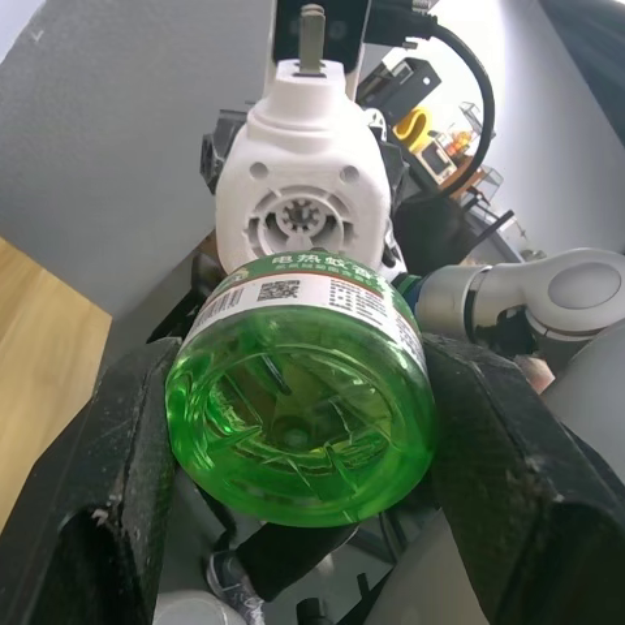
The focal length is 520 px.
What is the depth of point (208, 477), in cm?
9.0
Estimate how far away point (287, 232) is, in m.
0.154
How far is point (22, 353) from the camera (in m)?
0.466
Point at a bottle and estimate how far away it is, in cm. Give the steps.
Pixel: (300, 406)
Edge pixels: (285, 253), (311, 526)
Apparent span = √((311 − 285)² + (526 − 253)²) = 274 px
True span ≈ 4.8 cm
Depth = focal length × true span ÷ apparent span = 520 × 4.8 ÷ 274 = 9.1 cm
